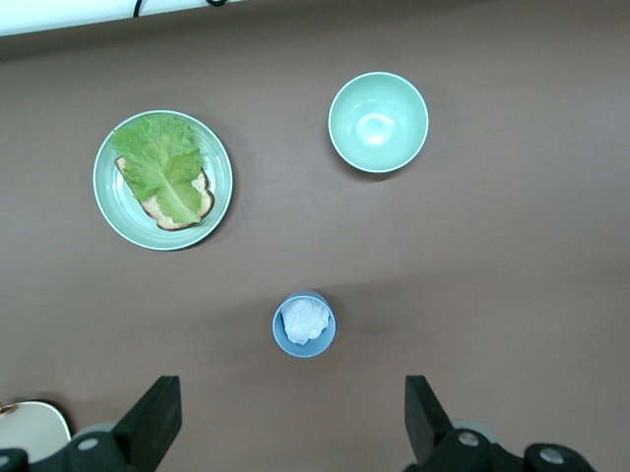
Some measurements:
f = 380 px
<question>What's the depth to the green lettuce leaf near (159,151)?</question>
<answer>around 534 mm</answer>
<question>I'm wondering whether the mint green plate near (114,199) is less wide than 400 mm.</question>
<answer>yes</answer>
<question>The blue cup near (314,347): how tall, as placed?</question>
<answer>around 100 mm</answer>
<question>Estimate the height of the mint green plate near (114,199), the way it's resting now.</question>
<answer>around 21 mm</answer>
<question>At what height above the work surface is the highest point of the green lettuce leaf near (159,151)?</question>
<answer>around 58 mm</answer>
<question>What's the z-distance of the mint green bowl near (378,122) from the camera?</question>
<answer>around 557 mm</answer>
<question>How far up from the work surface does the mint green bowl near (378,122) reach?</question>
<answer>around 44 mm</answer>
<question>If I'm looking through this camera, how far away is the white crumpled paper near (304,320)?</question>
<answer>around 529 mm</answer>
